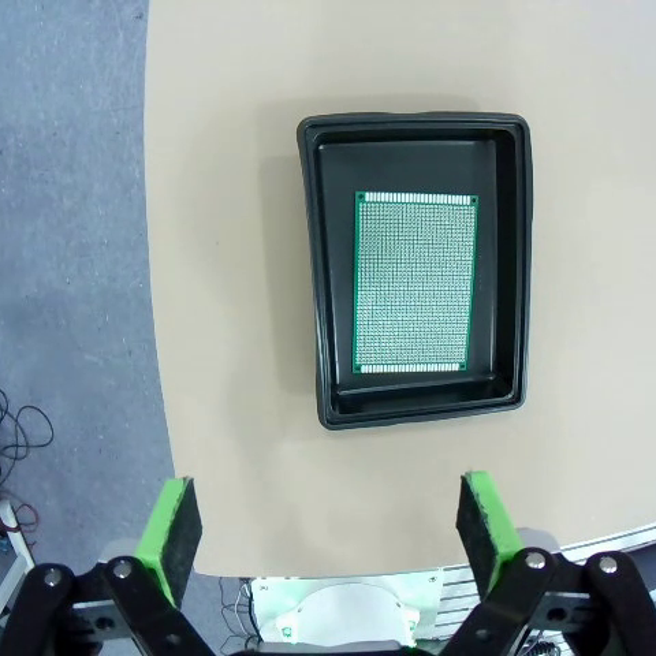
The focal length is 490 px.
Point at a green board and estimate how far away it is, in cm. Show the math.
Position in the image: (414, 238)
Edges: (413, 372), (417, 193)
Apparent size = sqrt((417 - 413)^2 + (372 - 193)^2) = 179 px
Actual size ≈ 11.9 cm
Depth = focal length * actual size / apparent size = 490 * 11.9 / 179 = 32.6 cm
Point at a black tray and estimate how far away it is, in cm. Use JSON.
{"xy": [429, 153], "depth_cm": 29.0}
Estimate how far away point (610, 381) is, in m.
0.35
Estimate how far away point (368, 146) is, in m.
0.29
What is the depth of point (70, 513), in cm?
136.0
